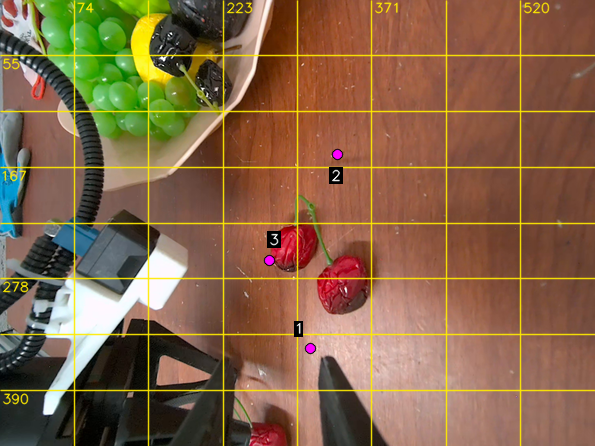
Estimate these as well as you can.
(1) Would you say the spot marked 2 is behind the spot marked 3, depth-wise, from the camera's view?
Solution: No
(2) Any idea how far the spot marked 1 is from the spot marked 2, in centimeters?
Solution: 12.4
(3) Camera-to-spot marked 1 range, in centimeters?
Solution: 18.8
